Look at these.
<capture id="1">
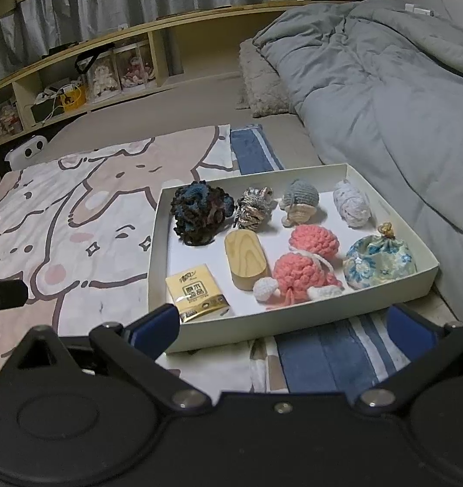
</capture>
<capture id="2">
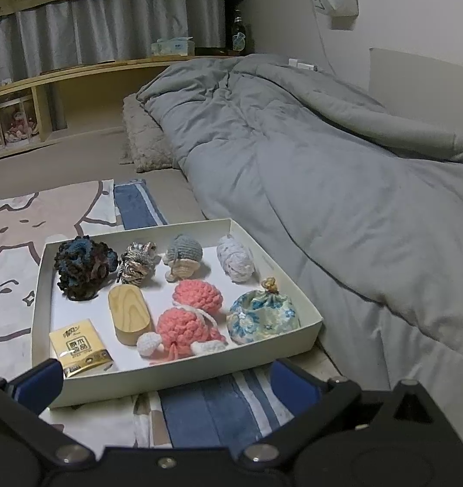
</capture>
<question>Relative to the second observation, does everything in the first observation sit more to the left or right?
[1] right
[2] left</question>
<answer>[1] right</answer>
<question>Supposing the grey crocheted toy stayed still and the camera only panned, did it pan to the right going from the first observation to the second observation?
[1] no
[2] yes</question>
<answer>[2] yes</answer>
